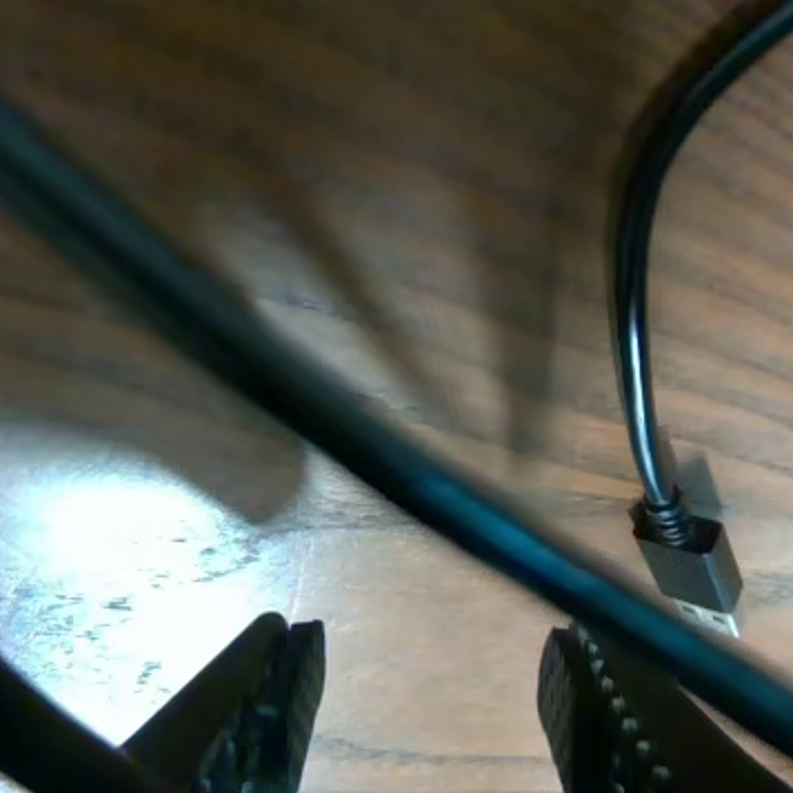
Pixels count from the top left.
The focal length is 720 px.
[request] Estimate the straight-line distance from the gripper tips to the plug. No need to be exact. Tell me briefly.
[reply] The gap from the gripper tips to the plug is around 5 cm.
